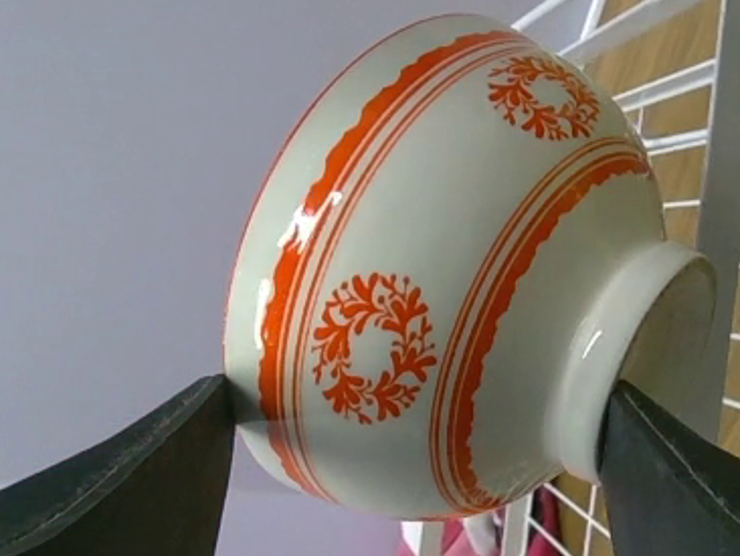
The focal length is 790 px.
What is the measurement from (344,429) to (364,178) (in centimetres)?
4.2

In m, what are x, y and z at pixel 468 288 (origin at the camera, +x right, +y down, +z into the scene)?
(0.016, 0.002, 0.127)

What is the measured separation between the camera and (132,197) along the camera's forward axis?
648 mm

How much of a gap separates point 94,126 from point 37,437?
31.4cm

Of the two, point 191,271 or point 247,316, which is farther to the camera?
point 191,271

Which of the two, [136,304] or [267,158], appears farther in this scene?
[136,304]

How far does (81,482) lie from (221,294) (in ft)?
1.999

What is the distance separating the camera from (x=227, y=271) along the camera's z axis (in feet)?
2.264

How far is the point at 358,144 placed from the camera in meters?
0.133

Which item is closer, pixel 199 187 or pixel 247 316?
pixel 247 316

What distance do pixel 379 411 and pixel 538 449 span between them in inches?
1.23

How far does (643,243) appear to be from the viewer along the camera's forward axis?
0.141 m

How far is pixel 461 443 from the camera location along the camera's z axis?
13.4cm

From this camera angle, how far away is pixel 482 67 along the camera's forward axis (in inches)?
5.56

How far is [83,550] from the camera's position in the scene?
0.089 meters

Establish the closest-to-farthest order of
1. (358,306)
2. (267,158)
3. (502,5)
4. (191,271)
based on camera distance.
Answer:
(358,306)
(502,5)
(267,158)
(191,271)

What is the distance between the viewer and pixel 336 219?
0.130 m

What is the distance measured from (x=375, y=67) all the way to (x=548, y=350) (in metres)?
0.058

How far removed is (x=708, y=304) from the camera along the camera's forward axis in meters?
0.156

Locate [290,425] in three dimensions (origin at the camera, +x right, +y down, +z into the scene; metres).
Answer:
(-0.014, 0.025, 0.138)

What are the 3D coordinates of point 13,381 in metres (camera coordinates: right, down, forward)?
(-0.312, 0.091, 0.725)

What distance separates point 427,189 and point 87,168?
1.828ft

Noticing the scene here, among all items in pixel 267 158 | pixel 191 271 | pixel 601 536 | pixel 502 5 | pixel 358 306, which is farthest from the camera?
pixel 191 271
